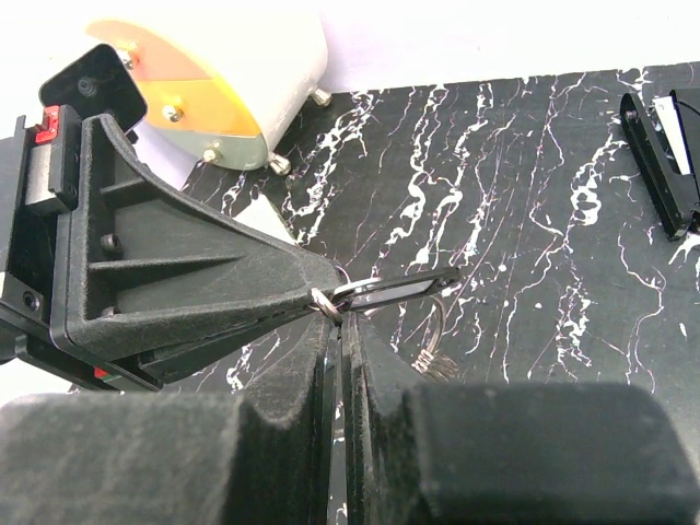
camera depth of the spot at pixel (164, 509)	3cm
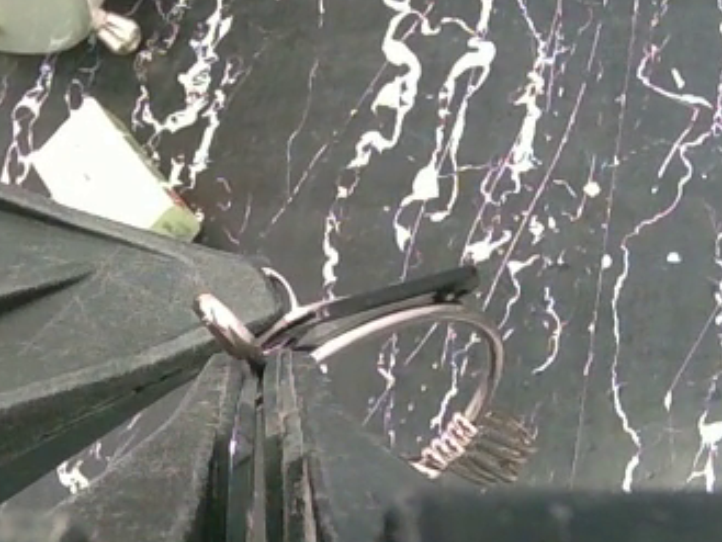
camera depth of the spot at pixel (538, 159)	42cm
